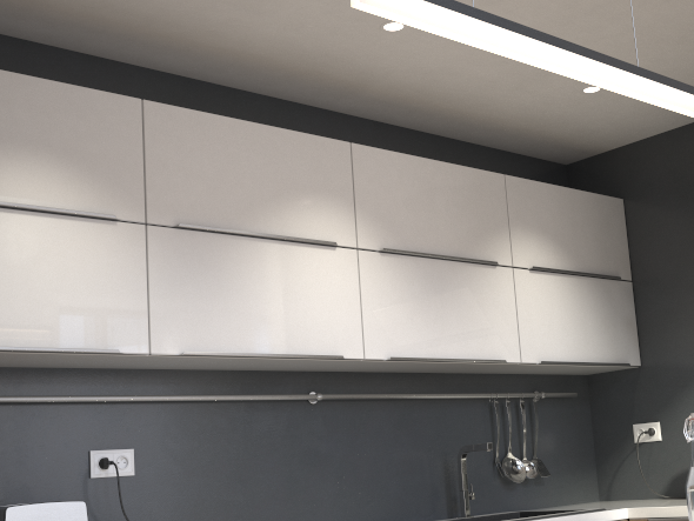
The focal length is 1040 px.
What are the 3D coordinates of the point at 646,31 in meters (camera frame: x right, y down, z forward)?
(1.04, -0.80, 3.58)

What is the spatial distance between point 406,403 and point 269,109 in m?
1.27

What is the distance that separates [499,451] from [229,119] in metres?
1.90

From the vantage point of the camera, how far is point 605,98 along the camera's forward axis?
422cm

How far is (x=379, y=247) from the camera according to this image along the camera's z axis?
3803 millimetres

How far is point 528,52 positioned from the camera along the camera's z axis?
1828mm

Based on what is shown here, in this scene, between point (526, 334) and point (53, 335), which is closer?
point (53, 335)

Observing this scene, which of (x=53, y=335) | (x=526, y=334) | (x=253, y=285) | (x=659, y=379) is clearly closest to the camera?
(x=53, y=335)

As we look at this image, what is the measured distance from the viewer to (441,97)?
4.12 meters

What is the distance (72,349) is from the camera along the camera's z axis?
2.98 metres

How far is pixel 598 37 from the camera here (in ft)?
11.9

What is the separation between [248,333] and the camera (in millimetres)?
3375

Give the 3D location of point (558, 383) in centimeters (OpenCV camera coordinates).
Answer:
(98, 57, 477)

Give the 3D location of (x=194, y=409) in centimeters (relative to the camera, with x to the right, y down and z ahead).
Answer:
(-51, 51, 356)

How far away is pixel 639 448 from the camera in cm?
465

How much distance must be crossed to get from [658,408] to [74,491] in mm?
2601

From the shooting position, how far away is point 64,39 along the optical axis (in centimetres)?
347

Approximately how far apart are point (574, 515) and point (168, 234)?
1789mm

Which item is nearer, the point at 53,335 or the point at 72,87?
the point at 53,335

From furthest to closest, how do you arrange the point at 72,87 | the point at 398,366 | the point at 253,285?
the point at 398,366 > the point at 253,285 > the point at 72,87

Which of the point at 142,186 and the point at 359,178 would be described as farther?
the point at 359,178

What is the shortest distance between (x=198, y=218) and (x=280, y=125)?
82 centimetres

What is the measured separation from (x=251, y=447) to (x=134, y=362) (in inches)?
23.4
